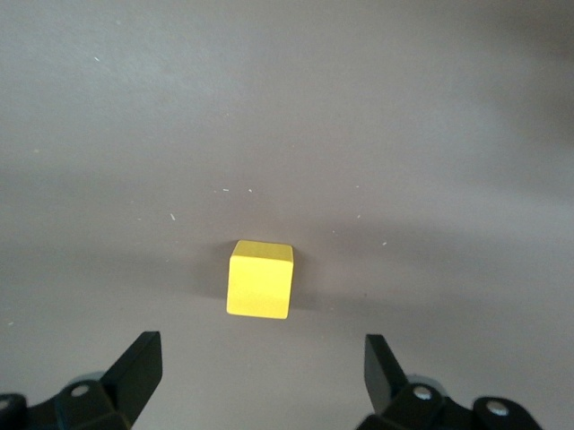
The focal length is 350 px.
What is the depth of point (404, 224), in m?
0.315
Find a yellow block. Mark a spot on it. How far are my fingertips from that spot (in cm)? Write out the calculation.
Where the fingertips would meet: at (266, 342), depth ~ 16.4 cm
Yellow block: at (260, 264), depth ~ 27.4 cm
Forward = object depth - fingertip depth = 27.4 - 16.4 = 11.0 cm
Right of the fingertips ~ -1.2 cm
Down from the fingertips ~ -2.2 cm
Distance = sqrt(forward**2 + right**2 + down**2) = sqrt(11.0**2 + (-1.2)**2 + (-2.2)**2) = 11.3 cm
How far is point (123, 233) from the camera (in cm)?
31.4
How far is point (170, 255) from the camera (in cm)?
31.9
